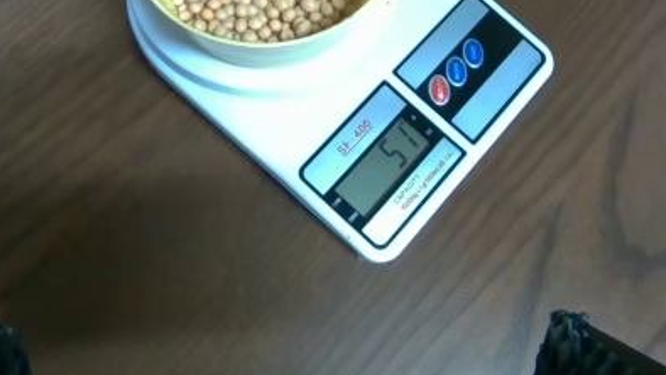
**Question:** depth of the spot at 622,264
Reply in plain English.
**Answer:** The camera is separated from the spot at 622,264 by 28.5 cm.

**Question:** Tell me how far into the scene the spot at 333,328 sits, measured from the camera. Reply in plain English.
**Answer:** The z-distance from the camera to the spot at 333,328 is 26.3 cm.

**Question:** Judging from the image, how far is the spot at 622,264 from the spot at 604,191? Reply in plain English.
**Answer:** A string stretched from the spot at 622,264 to the spot at 604,191 would measure 3.7 cm.

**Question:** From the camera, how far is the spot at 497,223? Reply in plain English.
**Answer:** From the lens, the spot at 497,223 is about 28.5 cm away.

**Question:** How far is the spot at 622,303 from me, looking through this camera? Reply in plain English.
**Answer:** The camera sees the spot at 622,303 at a depth of 28.0 cm.

